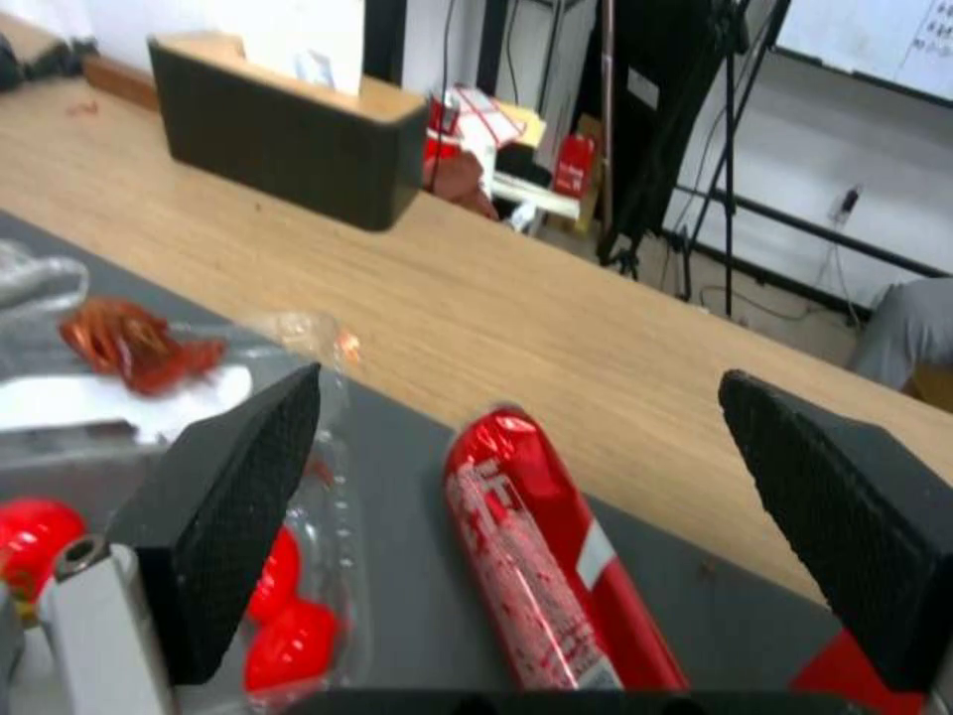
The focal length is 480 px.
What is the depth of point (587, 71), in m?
2.272
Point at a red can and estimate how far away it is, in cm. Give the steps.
Location: (574, 622)
Endpoints: (488, 604), (607, 539)
Apparent size = √((607 − 488)² + (604 − 539)²) = 136 px
True size ≈ 5.4 cm
Distance from the camera = focal length × true size ÷ apparent size = 480 × 5.4 ÷ 136 = 19.1 cm
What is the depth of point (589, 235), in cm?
226.4
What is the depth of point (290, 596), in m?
0.198
